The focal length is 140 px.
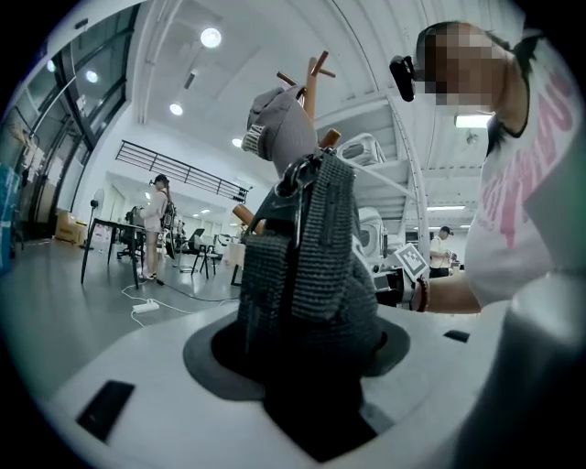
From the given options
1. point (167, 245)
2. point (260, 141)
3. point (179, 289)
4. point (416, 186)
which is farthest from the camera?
point (167, 245)

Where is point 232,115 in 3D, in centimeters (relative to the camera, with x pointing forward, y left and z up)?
(342.9, 201.9, 371.1)

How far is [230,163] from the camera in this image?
563.2 centimetres

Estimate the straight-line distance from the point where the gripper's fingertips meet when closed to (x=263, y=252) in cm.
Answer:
6.4

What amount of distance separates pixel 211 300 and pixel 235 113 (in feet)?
16.415

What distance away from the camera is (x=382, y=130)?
0.700m

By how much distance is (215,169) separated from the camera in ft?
17.100

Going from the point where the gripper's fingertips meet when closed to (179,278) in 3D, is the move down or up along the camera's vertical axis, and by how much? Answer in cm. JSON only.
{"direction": "down", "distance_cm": 71.6}

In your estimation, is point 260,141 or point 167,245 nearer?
point 260,141

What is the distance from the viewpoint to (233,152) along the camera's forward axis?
5.115 m

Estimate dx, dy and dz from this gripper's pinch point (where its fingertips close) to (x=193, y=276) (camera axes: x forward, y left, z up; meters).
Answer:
(2.028, 1.869, -0.767)

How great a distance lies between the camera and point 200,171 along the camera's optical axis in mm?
4714

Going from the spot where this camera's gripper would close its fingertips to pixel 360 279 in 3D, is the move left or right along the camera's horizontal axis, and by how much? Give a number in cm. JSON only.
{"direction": "right", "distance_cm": 2.4}

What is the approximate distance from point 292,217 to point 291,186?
0.020 meters

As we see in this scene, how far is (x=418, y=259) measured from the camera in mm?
217

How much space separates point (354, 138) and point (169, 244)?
243.6 centimetres

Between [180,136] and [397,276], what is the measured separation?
693.8cm

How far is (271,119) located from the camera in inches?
6.85

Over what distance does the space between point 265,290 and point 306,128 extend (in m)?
0.204

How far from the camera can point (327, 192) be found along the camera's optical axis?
6.9 cm

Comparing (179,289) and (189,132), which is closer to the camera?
(179,289)

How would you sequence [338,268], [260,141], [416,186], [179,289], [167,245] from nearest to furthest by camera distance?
[338,268]
[260,141]
[416,186]
[179,289]
[167,245]

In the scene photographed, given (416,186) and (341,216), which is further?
(416,186)

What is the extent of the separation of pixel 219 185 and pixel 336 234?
661.2 centimetres

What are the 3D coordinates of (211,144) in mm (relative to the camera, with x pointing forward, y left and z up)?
(4765, 3526, 3706)

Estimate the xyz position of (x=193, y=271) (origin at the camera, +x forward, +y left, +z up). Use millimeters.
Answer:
(2208, 1911, -756)

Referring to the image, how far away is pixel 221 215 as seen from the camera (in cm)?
556.1
